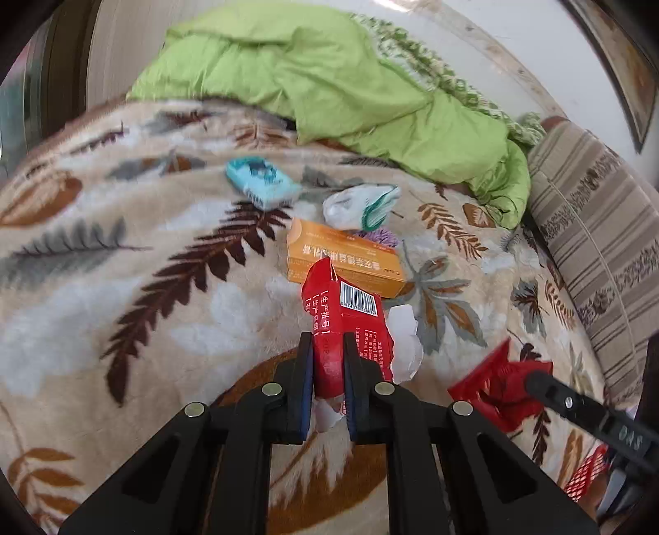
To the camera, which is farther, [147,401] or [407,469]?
[147,401]

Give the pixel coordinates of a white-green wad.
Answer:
(358, 203)

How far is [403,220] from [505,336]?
210 mm

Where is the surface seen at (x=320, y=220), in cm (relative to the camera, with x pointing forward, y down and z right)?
(26.7, -5.8, -0.8)

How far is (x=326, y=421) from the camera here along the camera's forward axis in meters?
0.10

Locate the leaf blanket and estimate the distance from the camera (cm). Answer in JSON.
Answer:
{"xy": [124, 288], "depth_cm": 13.7}

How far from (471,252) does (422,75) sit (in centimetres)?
45.6

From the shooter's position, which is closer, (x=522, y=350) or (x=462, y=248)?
(x=522, y=350)

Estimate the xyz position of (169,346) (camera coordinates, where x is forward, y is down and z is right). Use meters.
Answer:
(0.129, 0.044, -0.098)

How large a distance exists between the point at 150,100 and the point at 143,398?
23.75 inches

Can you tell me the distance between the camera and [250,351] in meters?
0.15

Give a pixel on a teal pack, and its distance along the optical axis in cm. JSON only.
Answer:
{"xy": [261, 187], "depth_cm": 23.5}

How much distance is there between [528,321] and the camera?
0.962 feet

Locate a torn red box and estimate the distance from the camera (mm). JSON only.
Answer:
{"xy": [343, 316], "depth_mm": 122}

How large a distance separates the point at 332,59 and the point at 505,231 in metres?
0.55

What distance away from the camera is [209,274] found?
175 mm

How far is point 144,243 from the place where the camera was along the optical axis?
0.547 feet

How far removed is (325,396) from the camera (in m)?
0.10

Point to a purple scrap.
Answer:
(376, 236)

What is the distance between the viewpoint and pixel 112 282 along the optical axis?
0.442 ft

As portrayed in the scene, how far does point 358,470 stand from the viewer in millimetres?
115

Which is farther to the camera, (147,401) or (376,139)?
(376,139)
